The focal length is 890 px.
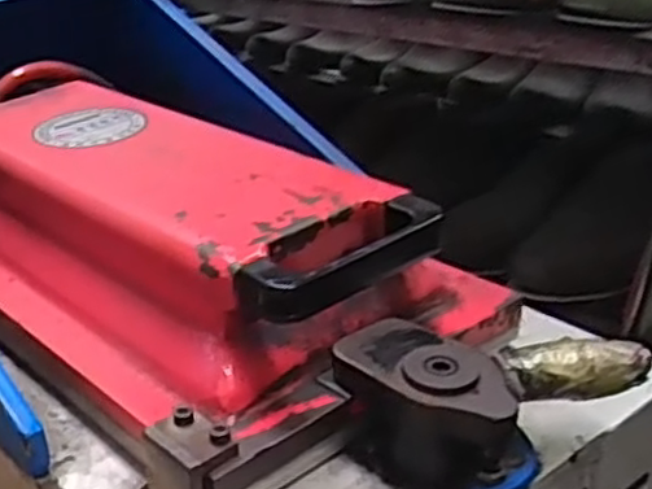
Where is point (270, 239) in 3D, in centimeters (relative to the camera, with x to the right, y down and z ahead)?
(-3.5, -0.3, 55.1)

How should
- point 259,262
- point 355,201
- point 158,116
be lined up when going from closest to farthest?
point 259,262
point 355,201
point 158,116

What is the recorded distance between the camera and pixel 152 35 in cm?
93.1

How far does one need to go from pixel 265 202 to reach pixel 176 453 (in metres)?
0.18

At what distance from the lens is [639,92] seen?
111.2cm

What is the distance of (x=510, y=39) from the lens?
736 millimetres

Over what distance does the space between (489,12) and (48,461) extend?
469mm

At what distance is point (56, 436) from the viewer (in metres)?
0.58

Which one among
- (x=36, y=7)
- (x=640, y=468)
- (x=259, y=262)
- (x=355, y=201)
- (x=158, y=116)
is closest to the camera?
(x=259, y=262)

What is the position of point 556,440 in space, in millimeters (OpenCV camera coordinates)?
(146, 126, 595)

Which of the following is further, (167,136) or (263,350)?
(167,136)

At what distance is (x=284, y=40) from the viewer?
1.38 metres

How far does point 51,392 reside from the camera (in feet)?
2.05

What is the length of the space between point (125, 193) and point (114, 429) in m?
0.17

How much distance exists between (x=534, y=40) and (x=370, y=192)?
214 mm

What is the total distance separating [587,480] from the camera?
2.071 ft

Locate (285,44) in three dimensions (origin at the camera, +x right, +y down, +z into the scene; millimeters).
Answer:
(-64, -304, 1383)

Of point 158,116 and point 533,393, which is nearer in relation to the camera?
point 533,393

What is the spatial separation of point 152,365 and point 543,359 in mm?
243

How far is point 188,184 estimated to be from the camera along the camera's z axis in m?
0.62

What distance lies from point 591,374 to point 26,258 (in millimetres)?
429

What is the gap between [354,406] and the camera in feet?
1.84

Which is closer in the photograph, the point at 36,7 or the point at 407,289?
the point at 407,289
